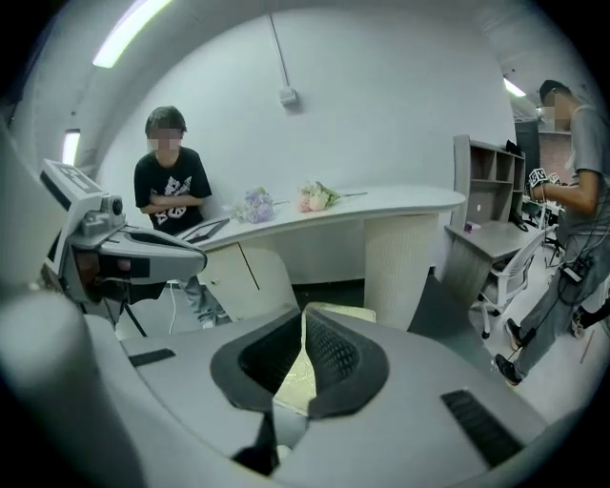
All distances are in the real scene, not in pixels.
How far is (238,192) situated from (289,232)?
1.428 ft

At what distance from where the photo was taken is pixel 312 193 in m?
0.394

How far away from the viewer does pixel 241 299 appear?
22.25 inches

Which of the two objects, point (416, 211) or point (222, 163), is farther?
point (222, 163)

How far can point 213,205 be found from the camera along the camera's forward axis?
0.930 m

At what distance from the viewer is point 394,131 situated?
0.622m

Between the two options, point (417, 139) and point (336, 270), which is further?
point (336, 270)

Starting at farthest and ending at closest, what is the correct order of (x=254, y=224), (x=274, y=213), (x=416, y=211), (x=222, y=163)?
(x=222, y=163), (x=274, y=213), (x=254, y=224), (x=416, y=211)

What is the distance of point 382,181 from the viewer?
0.754 meters

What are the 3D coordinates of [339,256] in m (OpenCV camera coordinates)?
(0.238, 0.119, 1.027)

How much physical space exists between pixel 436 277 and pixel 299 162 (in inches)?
54.17

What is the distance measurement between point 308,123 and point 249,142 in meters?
0.365

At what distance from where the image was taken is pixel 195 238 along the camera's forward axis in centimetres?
37.6

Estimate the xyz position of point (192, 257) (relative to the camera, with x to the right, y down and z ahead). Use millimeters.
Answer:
(-110, 17, 116)

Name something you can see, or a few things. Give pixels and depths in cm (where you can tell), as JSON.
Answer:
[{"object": "table", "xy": [400, 201], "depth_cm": 35.1}, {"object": "black shirt", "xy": [172, 192]}]

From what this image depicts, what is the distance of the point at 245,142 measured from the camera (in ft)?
2.410

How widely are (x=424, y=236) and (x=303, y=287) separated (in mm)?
996

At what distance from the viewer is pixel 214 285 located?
1.664ft
